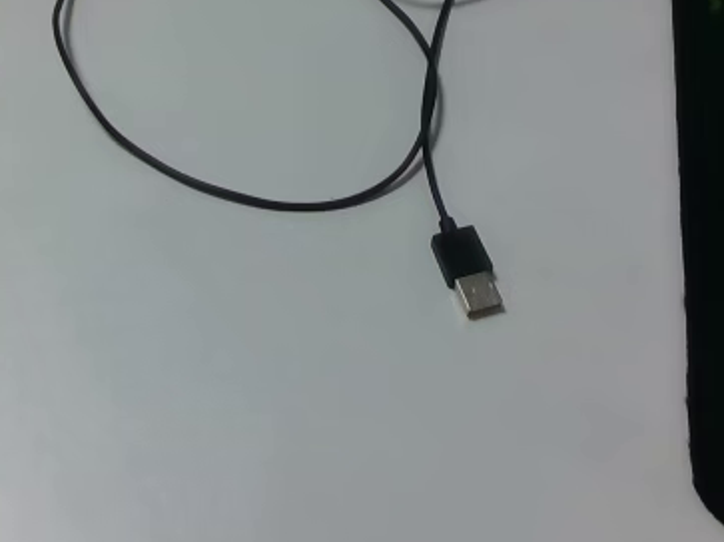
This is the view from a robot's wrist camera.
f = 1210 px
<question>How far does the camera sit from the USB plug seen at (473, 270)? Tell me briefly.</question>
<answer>It's roughly 39.3 cm from the lens.</answer>
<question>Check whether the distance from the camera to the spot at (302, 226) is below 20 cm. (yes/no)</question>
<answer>no</answer>
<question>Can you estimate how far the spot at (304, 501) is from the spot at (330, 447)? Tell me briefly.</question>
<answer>1.8 cm</answer>
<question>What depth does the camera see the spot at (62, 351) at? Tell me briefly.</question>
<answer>36.9 cm or so.</answer>
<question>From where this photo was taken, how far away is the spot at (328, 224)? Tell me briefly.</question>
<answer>Roughly 40.2 cm from the viewpoint.</answer>
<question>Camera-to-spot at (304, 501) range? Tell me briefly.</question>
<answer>35.2 cm or so.</answer>
